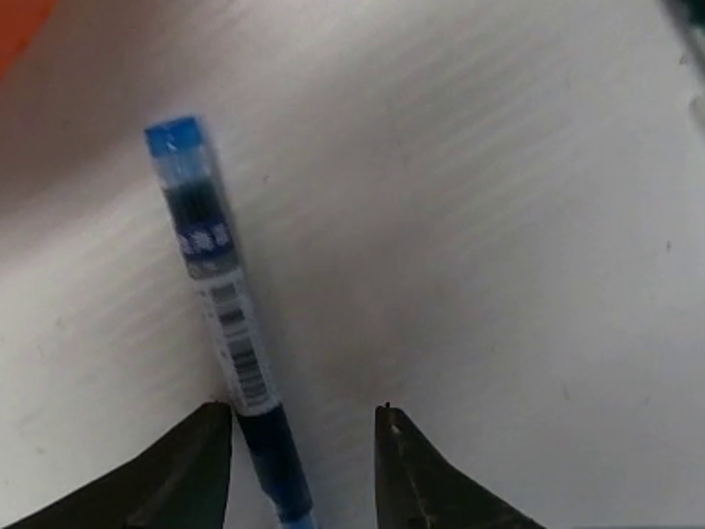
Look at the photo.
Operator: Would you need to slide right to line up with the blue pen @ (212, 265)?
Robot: no
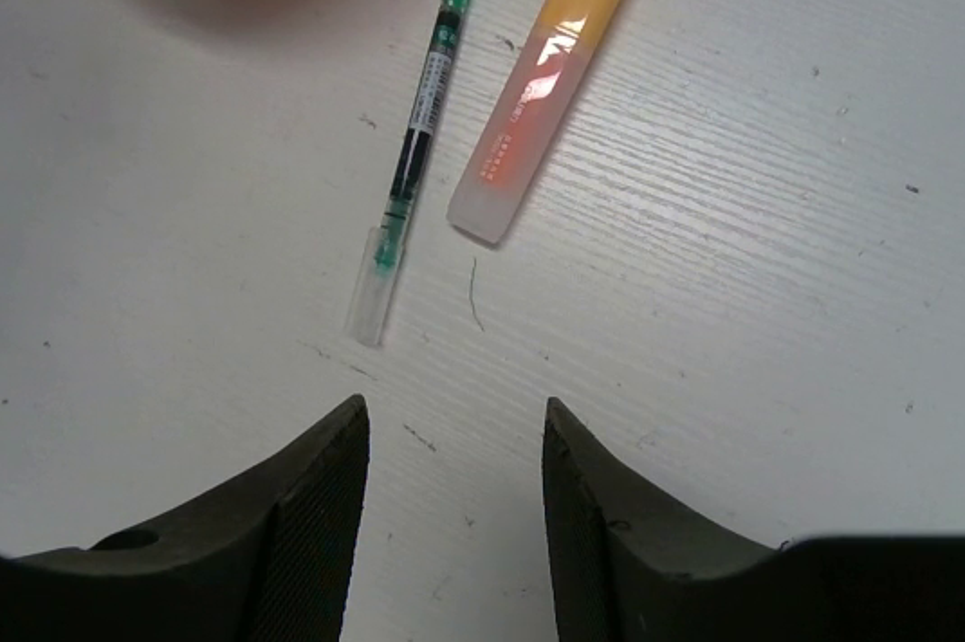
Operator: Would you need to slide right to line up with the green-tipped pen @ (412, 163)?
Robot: no
